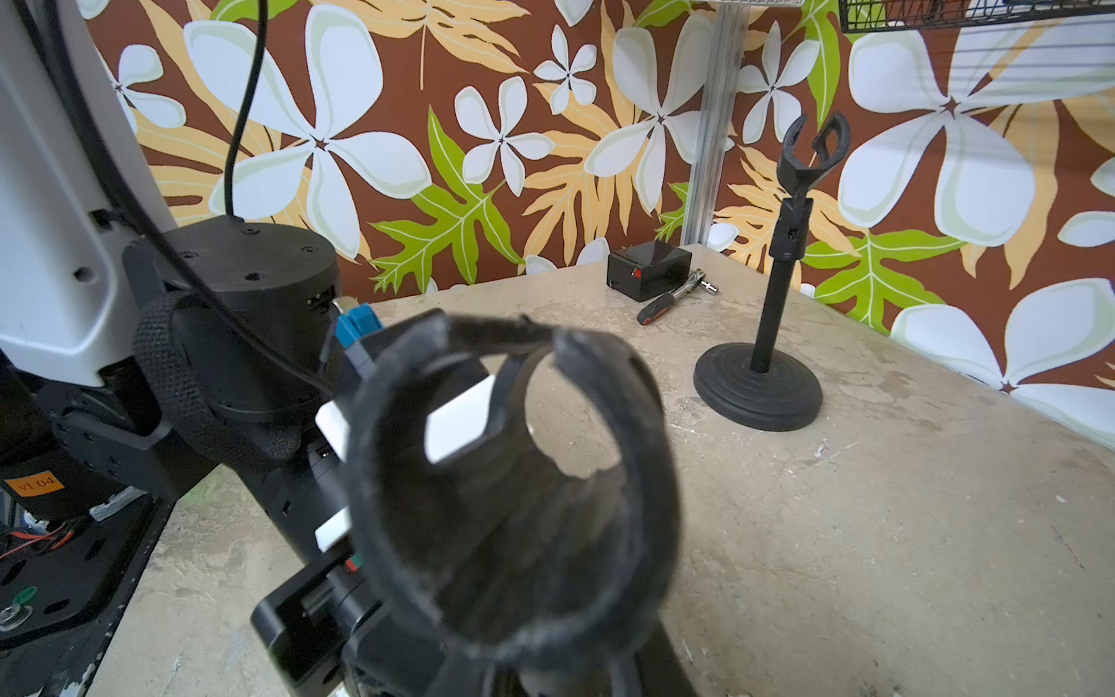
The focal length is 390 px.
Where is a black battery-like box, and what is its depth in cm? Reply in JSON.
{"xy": [648, 269], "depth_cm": 52.3}
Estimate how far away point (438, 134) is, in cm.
53.1
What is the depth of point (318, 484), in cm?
16.4
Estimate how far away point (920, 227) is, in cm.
44.4
